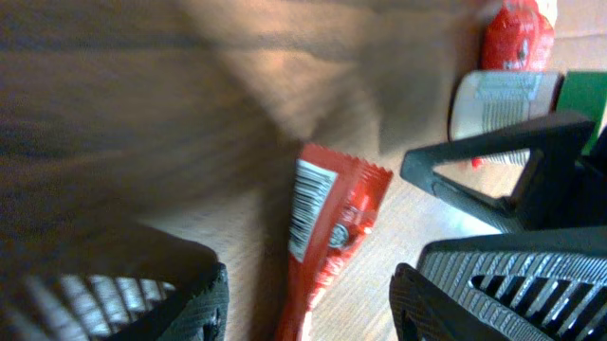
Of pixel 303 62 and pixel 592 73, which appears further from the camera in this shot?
pixel 592 73

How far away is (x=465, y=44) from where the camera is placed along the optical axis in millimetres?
228

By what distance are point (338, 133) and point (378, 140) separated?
36 mm

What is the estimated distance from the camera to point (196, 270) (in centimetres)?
9.0

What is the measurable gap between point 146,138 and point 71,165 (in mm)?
16

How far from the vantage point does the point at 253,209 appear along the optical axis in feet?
0.334

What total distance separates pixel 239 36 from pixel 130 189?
5.0 cm

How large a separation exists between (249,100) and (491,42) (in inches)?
9.66

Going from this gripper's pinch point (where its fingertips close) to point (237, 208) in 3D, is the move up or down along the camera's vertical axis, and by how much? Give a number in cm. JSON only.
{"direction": "up", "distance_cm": 2.2}

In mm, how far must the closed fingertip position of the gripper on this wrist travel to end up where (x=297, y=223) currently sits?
22

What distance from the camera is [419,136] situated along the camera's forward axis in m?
0.195

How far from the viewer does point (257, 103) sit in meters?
0.095

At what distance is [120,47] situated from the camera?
6.5cm

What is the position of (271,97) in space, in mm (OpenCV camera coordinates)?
(-11, -24, 98)

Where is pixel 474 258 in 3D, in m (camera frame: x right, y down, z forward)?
(0.048, 0.025, 0.087)

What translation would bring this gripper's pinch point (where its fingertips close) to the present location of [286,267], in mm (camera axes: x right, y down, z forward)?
(-7, 4, 25)

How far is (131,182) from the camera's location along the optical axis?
71 mm

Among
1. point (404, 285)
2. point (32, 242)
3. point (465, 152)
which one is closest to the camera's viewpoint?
point (32, 242)

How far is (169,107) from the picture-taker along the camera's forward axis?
0.245 ft

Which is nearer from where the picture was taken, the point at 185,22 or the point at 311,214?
the point at 185,22

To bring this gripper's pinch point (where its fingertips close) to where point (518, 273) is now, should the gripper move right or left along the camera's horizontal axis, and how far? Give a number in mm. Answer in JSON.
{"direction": "right", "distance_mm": 60}

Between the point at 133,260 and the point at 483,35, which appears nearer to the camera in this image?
the point at 133,260

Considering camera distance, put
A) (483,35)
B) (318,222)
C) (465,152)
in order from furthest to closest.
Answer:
(483,35) > (465,152) > (318,222)

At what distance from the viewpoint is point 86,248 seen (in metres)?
0.067

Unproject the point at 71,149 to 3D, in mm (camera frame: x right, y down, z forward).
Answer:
(-47, -4, 62)
